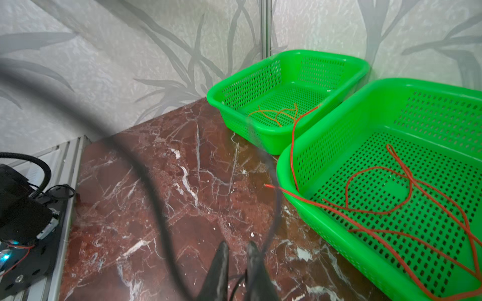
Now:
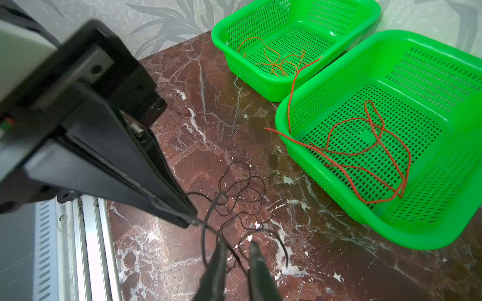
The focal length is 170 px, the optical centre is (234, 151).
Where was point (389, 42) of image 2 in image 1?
[387, 89]
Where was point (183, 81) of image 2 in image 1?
[179, 140]
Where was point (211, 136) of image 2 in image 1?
[204, 197]
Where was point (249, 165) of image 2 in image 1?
[251, 234]
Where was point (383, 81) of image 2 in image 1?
[392, 127]
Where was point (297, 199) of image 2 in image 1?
[322, 285]
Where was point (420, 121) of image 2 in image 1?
[455, 167]
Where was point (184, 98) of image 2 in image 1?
[178, 157]
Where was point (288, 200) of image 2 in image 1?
[308, 288]
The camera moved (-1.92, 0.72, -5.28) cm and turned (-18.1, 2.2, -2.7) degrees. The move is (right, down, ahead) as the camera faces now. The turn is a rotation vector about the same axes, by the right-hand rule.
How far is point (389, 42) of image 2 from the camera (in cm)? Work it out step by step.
Match in image 1: (387, 89)
Lens distortion: small, but non-square pixels can throw off triangulation
Depth ≈ 36.2 cm
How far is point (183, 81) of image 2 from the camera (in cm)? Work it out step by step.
Match in image 1: (179, 140)
Lens distortion: small
Corrected for the turn = (179, 140) rotated by (18.1, -2.2, 2.7) degrees = (169, 79)
Shift in x = 169 - 183 = -14 px
Pixels from centre = 169 - 234 = -65 px
Depth = (focal length * move right - pixels from centre * move ahead) / shift = (170 * (-1.92) - (-65) * (-5.28)) / (-14) = (-326.4 - 343.2) / (-14) = -669.6 / (-14) = 47.8 cm
